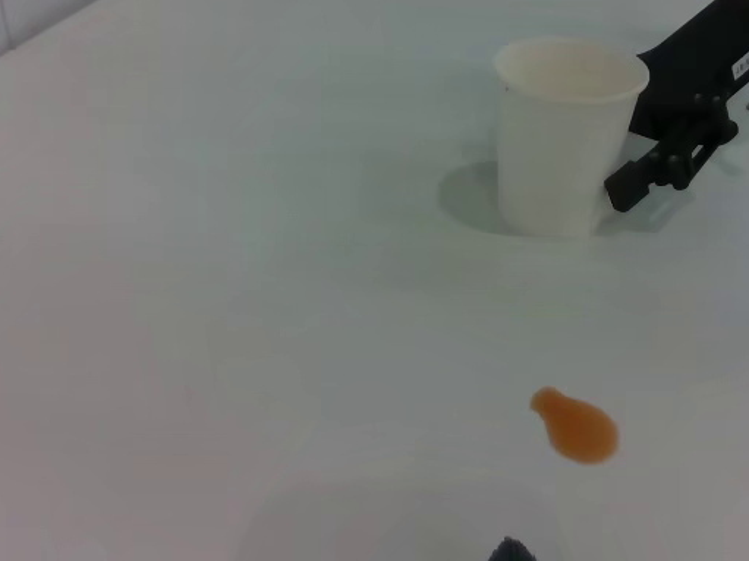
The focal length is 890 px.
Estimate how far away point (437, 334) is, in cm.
37.3
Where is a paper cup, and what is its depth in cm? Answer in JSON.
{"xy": [562, 157], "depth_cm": 40.8}
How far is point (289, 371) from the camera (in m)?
0.351
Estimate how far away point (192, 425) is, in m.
0.325
